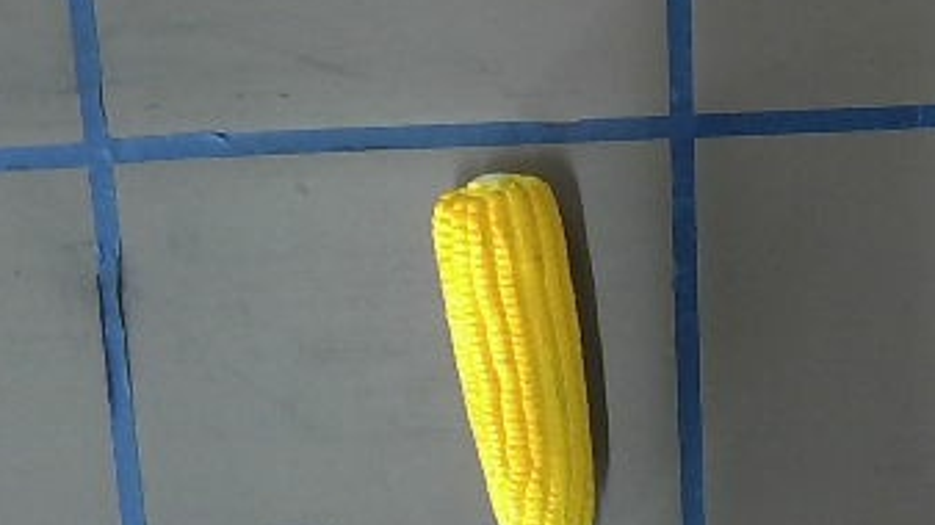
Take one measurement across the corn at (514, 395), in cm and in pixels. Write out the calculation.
True size ≈ 4.6 cm
Edges: (466, 405), (583, 383)
Apparent size = √((583 − 466)² + (405 − 383)²) = 119 px
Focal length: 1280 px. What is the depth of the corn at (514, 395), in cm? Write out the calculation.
Depth = focal length × true size / apparent size = 1280 × 4.6 / 119 = 49.5 cm
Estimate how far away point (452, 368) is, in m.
0.540
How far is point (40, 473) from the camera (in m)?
0.543
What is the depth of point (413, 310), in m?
0.536
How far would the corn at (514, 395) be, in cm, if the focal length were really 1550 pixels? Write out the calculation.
Depth = focal length × true size / apparent size = 1550 × 4.6 / 119 = 59.9 cm
